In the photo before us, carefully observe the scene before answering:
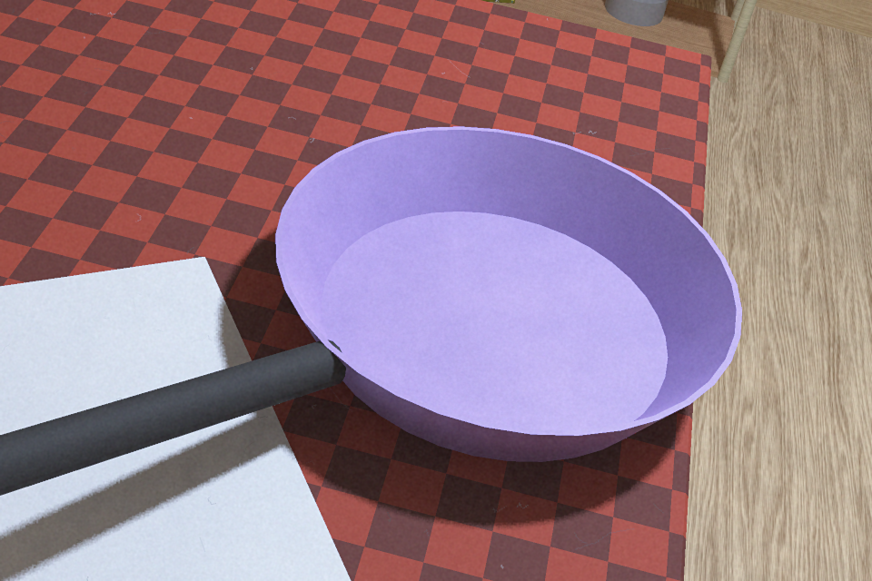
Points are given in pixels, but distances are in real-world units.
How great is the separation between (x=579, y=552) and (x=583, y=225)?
0.229 m

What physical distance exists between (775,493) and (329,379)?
109.6cm

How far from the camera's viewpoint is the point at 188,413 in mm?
518

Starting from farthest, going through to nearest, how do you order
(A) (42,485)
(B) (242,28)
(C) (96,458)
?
(B) (242,28), (A) (42,485), (C) (96,458)

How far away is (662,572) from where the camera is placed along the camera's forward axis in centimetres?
56.6

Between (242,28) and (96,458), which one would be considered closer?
(96,458)

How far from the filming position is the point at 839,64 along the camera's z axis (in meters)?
2.431

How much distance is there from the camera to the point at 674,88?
89.7cm

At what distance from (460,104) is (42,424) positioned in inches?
16.78

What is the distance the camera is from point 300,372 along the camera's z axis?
22.00 inches

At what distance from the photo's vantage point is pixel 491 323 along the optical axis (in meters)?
0.668

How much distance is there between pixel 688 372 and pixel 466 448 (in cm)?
12.6

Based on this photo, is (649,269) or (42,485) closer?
(42,485)

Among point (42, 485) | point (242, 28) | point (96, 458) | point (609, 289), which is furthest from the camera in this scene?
point (242, 28)

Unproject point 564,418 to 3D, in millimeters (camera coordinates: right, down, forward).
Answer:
(63, 63, 624)

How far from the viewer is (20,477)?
0.467 m

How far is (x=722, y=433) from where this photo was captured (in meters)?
1.609

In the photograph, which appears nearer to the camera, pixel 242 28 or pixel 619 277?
pixel 619 277

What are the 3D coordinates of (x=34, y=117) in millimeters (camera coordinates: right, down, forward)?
(-237, -102, 747)

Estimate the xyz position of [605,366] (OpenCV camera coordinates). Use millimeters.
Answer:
(88, 39, 657)

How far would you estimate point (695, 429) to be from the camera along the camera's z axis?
1.606 m

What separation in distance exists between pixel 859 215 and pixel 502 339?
1.535m

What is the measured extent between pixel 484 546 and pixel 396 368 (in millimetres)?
110
